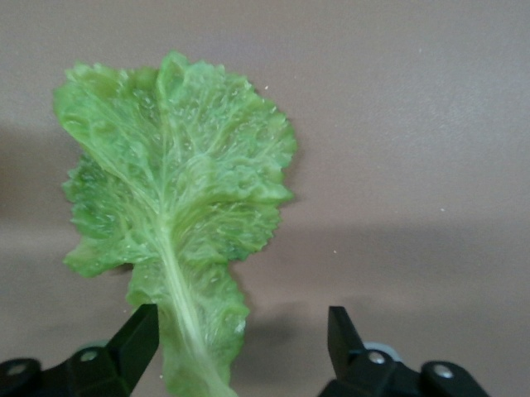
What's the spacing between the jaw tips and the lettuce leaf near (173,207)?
6.7 centimetres
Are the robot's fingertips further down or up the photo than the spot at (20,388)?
up
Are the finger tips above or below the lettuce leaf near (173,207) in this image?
below
